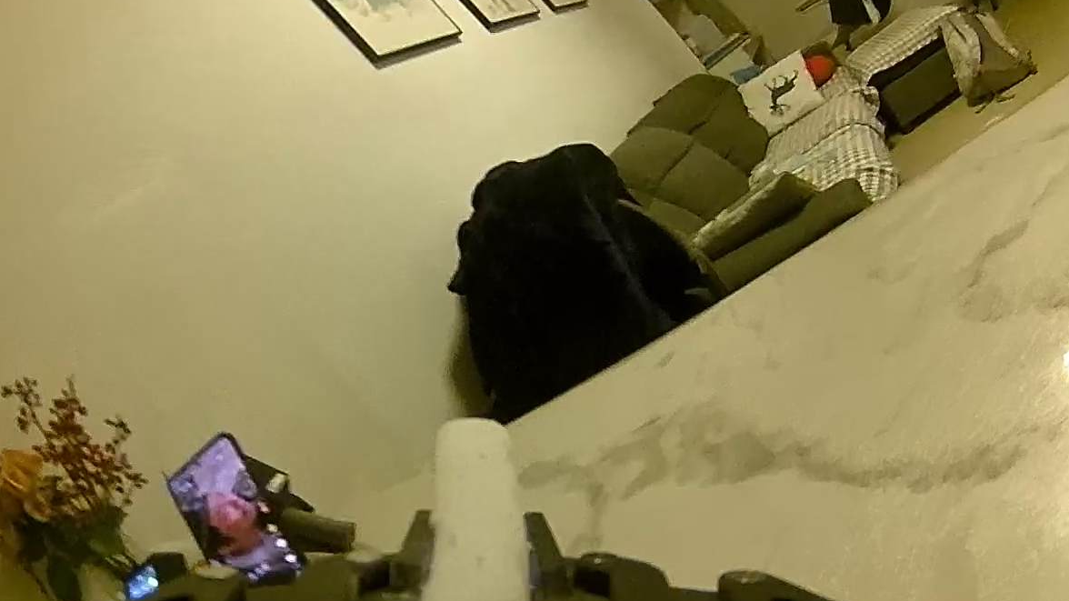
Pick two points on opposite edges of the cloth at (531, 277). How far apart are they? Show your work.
Actual size ≈ 38.6 cm
Edge pixels: (466, 315), (644, 213)
Apparent size = √((644 − 466)² + (315 − 213)²) = 205 px
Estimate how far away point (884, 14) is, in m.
2.718
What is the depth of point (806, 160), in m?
2.049
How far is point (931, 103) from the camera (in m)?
2.406
